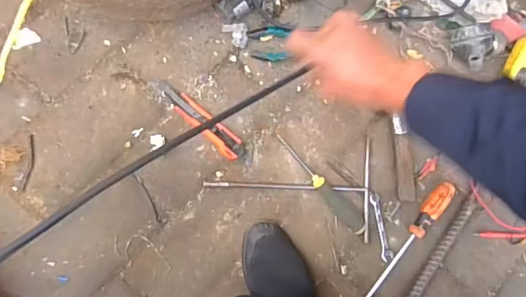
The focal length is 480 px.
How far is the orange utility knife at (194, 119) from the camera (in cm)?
75.5
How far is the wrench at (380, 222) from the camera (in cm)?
81.4
